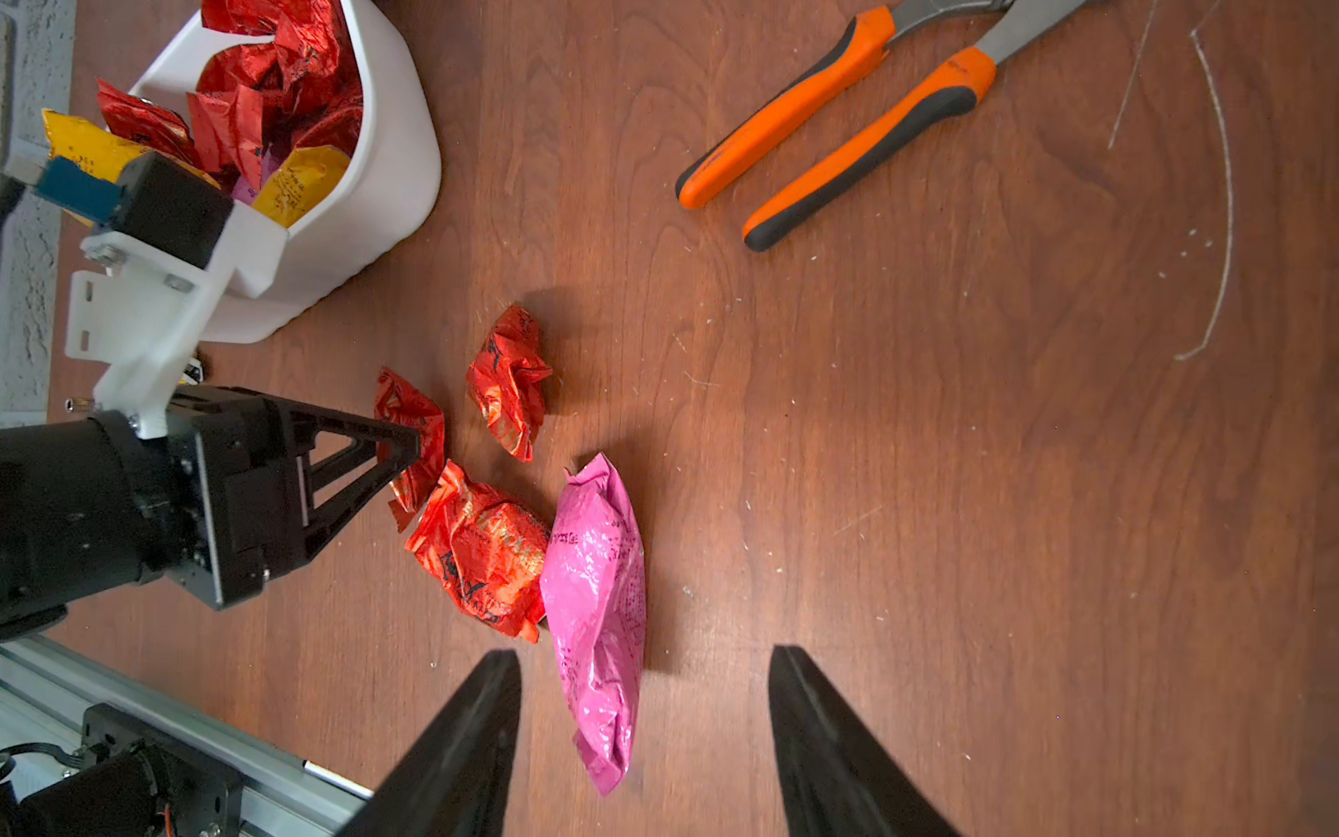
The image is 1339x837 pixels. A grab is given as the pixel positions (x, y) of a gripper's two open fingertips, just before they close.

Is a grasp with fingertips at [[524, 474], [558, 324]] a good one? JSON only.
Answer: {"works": true}

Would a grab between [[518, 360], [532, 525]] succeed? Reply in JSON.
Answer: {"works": false, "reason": "finger_hits_object"}

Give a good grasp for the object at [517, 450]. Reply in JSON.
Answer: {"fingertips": [[463, 427], [600, 361]]}

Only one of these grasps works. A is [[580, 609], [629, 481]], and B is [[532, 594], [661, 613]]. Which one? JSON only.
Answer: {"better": "B", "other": "too_narrow"}

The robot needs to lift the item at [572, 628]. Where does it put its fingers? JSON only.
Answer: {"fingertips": [[534, 603], [661, 614]]}

